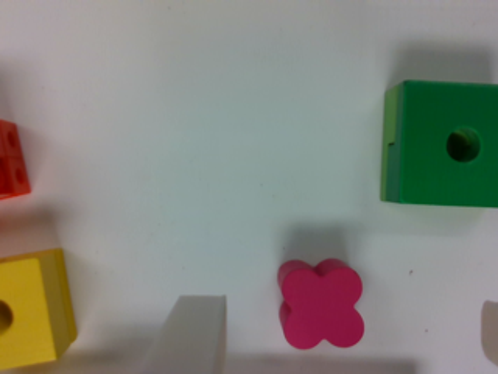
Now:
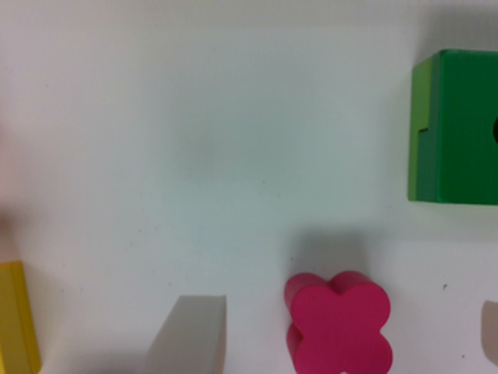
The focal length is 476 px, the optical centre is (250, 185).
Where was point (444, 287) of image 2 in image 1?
[410, 273]
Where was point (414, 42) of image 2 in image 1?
[387, 70]
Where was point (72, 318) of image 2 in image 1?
[103, 296]
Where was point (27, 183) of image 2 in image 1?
[67, 184]
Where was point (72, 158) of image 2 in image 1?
[104, 164]
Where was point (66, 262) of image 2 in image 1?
[98, 249]
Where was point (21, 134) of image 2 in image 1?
[62, 144]
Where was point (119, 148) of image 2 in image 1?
[142, 156]
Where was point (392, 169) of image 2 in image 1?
[368, 174]
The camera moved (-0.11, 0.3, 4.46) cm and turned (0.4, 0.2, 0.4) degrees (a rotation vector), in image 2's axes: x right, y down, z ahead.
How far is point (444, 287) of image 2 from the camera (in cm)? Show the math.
In image 1: (410, 273)
Lens distortion: small
Without the rotation = (410, 273) rotated by (-0.4, -0.2, -0.4) degrees = (409, 275)
Shift in x = 409 − 444 = -35 px
Pixels from centre = 409 − 250 = 159 px
Depth = (focal length × move right − pixels from centre × move ahead) / shift = (476 × (-0.11) − 159 × 4.46) / (-35) = (-52.36 − 709.14) / (-35) = -761.5 / (-35) = 21.8 cm
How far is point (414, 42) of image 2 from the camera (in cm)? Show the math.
In image 1: (387, 70)
Lens distortion: small
Without the rotation = (387, 70) rotated by (-0.4, -0.2, -0.4) degrees = (384, 73)
Shift in y = 73 − 42 = 31 px
Pixels from centre = 73 − 185 = -112 px
Depth = (focal length × move down − pixels from centre × move ahead) / shift = (476 × 0.3 − (-112) × 4.46) / 31 = (142.8 − (-499.52)) / 31 = 642.32 / 31 = 20.7 cm
